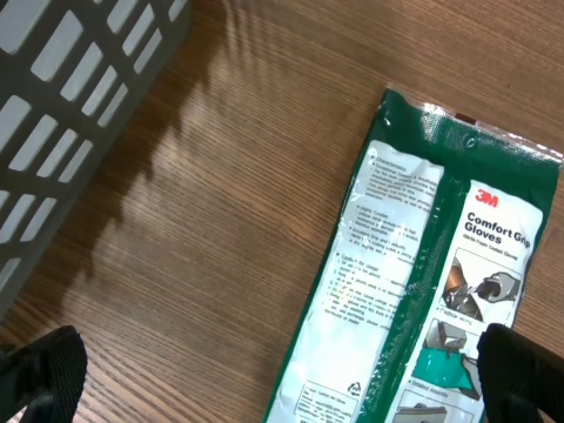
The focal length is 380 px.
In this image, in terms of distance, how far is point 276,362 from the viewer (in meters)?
0.249

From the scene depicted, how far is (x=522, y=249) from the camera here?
246 mm

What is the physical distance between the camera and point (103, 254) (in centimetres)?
25.2

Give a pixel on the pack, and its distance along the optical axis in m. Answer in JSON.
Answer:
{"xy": [436, 270], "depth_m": 0.238}

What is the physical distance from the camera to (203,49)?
0.879 feet

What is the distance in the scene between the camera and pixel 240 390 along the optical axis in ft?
0.808

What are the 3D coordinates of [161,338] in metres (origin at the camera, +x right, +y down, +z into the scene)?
(-0.078, 0.083, 0.248)

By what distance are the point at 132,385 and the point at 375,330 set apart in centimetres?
15.9

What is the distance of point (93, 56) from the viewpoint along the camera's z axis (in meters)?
0.165

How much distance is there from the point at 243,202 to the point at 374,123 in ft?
0.338

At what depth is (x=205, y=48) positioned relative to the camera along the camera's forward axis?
10.55 inches

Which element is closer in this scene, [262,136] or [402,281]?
[402,281]

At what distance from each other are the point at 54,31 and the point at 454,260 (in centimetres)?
23.8

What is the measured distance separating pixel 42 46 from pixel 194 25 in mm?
156

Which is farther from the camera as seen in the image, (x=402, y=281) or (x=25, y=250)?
(x=402, y=281)

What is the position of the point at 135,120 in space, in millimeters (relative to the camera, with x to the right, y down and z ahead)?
(-100, -62, 261)

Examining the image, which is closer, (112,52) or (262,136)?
(112,52)

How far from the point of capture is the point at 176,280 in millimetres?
252
